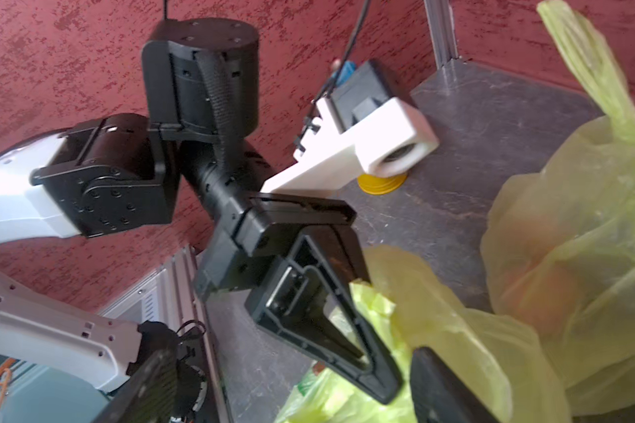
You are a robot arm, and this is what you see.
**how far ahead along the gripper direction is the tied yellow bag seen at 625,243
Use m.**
0.144 metres

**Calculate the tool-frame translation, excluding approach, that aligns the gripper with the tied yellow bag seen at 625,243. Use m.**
right by 0.252 metres, then down by 0.063 metres

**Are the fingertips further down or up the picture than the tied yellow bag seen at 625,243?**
down

